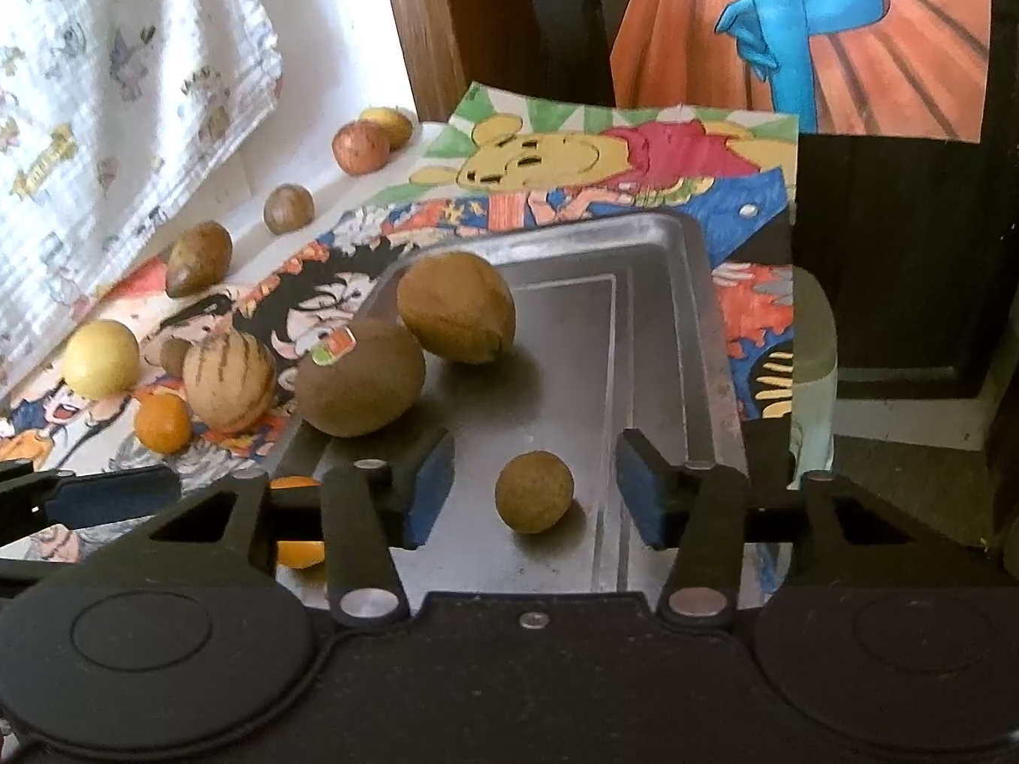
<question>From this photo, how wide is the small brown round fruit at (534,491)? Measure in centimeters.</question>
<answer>3.0 cm</answer>
